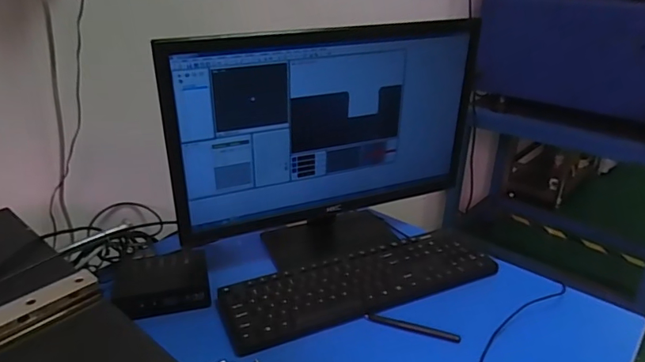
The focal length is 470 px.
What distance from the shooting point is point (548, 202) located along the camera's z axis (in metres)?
2.017

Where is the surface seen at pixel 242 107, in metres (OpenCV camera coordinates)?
(-0.112, -0.103, 0.659)

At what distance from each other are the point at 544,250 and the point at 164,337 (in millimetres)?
1716

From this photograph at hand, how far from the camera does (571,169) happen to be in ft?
6.645

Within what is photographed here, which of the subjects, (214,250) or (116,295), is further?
(214,250)

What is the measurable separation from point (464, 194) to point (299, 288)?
3.572 feet

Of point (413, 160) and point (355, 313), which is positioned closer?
point (355, 313)

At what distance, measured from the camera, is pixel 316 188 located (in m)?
0.773

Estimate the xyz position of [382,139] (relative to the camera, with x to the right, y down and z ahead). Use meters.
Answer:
(0.098, -0.068, 0.774)

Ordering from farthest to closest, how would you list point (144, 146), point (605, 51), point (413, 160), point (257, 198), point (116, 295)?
point (605, 51)
point (144, 146)
point (413, 160)
point (257, 198)
point (116, 295)

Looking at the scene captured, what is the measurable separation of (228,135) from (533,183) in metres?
1.758

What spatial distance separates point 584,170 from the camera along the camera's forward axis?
2.341 metres

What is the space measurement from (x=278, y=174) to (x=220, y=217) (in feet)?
0.362

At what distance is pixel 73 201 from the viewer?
813mm

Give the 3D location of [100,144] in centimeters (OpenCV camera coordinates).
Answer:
(-40.0, -6.6, 85.0)

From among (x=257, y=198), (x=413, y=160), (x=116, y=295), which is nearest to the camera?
(x=116, y=295)

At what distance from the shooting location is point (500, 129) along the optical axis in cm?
146.8

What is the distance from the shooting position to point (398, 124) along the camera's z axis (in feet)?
2.534

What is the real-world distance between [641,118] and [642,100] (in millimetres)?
50

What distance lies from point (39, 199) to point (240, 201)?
32.6 centimetres

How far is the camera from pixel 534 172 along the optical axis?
2.058 m

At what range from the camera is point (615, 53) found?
1.176m

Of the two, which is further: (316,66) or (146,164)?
(146,164)
